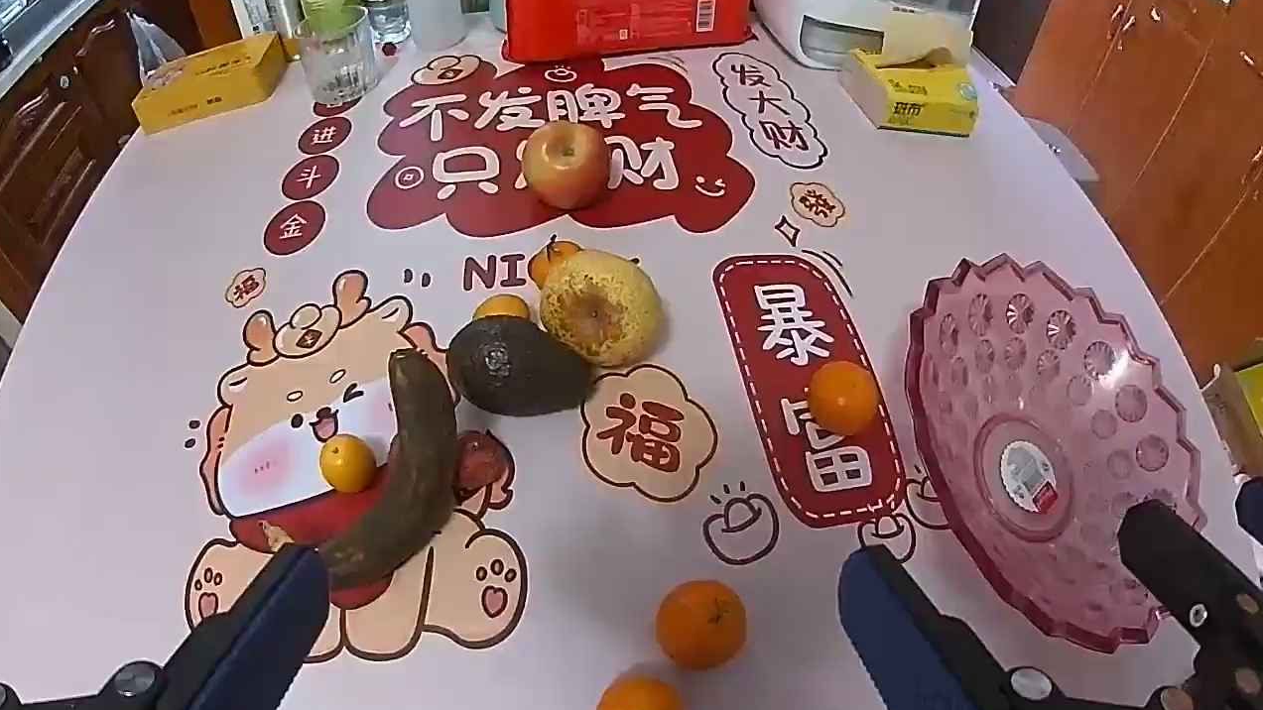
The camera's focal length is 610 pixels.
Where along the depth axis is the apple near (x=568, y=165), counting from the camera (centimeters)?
42.5 cm
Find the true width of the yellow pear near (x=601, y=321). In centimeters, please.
7.3 cm
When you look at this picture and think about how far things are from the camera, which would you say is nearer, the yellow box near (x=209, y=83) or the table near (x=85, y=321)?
the table
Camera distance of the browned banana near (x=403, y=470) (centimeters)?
29.4 cm
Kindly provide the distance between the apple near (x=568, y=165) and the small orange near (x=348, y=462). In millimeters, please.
258 mm
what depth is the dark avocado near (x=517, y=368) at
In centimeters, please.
33.0 cm
